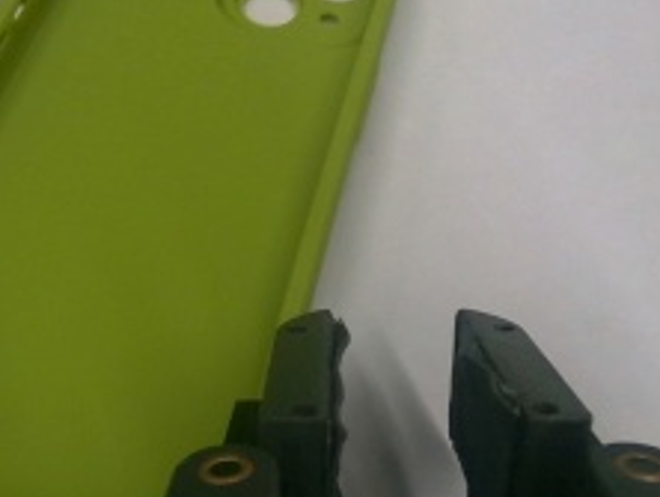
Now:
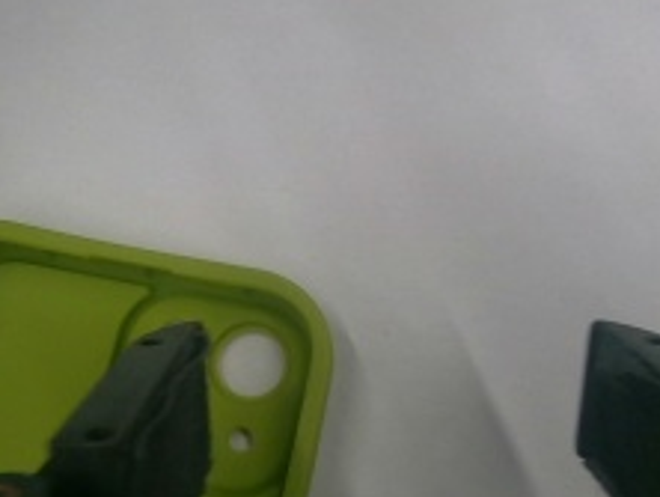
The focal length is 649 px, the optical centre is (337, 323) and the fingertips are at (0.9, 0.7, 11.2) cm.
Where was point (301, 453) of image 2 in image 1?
[372, 34]
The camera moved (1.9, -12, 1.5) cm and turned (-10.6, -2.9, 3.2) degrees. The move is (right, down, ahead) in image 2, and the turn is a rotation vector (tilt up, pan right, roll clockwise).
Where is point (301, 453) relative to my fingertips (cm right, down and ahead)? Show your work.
In image 1: (372, 34)
Lens distortion: small
With the camera's turn undone = (372, 34) rotated by (10.6, 2.9, -3.2) degrees = (389, -129)
Shift in y = -129 - 453 = -582 px
Pixels from centre = -129 - 323 = -452 px
Depth = (focal length * move down - pixels from centre * move ahead) / shift = (649 * (-12) - (-452) * 1.5) / (-582) = (-7788 - (-678)) / (-582) = -7110 / (-582) = 12.2 cm
Right of the camera = (x - centre x) * depth / focal length = (301 - 337) * 12.2 / 649 = -0.7 cm
Down from the camera = (y - centre y) * depth / focal length = (453 - 323) * 12.2 / 649 = 2.4 cm
From the fingertips = (right, down, depth) - fingertips = (-0.7, 2.4, 12.2) - (0.9, 0.7, 11.2) = (-1.6, 1.7, 1.0) cm
Between the fingers? no
